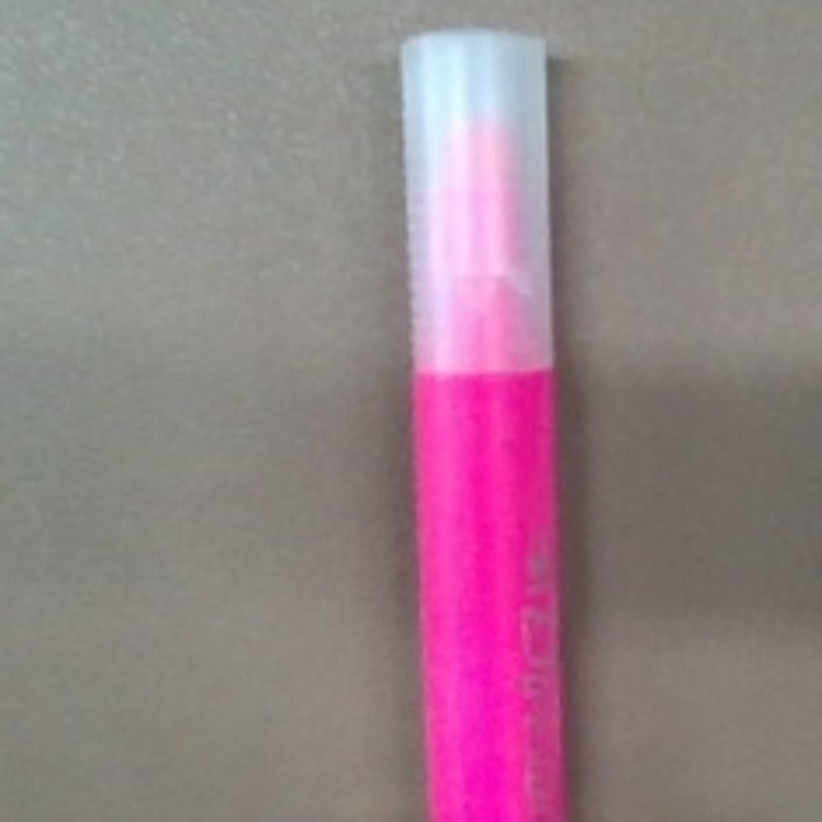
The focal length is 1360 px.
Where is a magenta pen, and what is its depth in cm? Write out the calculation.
Position in the image: (480, 645)
Opposite edges: (416, 614), (556, 610)
Apparent span = sqrt((556 - 416)**2 + (614 - 610)**2) = 140 px
Actual span ~ 1.5 cm
Depth = focal length * actual span / apparent span = 1360 * 1.5 / 140 = 14.6 cm
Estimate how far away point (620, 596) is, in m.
0.16
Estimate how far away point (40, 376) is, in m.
0.16
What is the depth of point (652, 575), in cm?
15.9
